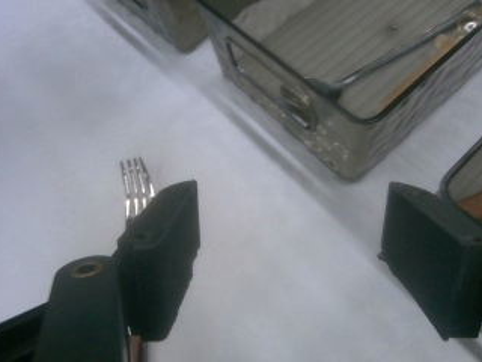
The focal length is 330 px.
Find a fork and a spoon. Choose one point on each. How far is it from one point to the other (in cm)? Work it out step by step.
Fork: pixel (136, 178), depth ~ 25.1 cm
Spoon: pixel (380, 62), depth ~ 25.8 cm
Offset in the image plane ~ 21.1 cm
Depth offset = 25.8 - 25.1 = 0.7 cm
Straight-line distance = sqrt(offset in the image plane**2 + depth offset**2) = sqrt(21.1**2 + 0.7**2) = 21.1 cm
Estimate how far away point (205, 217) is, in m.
0.23
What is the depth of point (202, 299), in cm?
20.7
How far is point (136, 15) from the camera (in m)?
0.33
